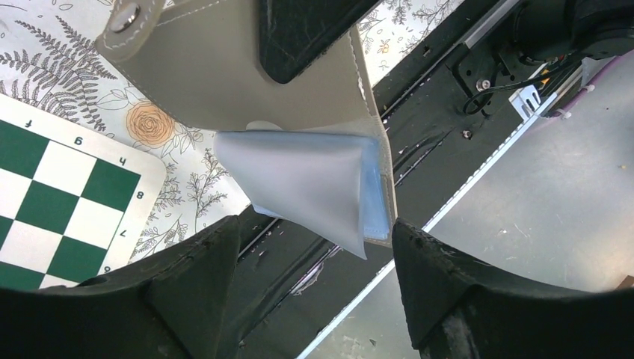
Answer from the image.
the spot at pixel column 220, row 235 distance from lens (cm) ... 12.1
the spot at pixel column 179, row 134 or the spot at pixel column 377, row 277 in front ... spot at pixel column 179, row 134
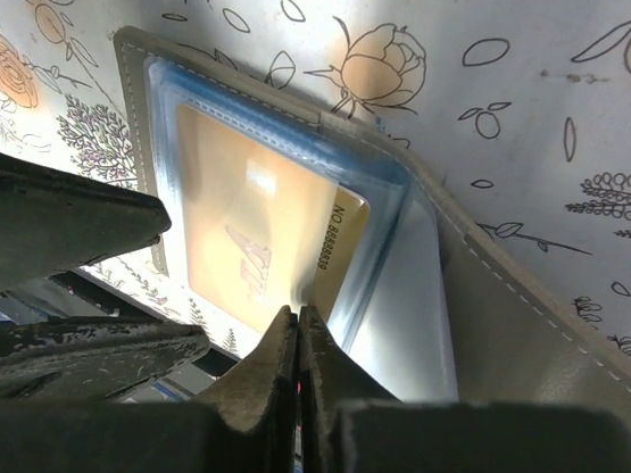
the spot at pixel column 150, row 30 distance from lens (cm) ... 12.5
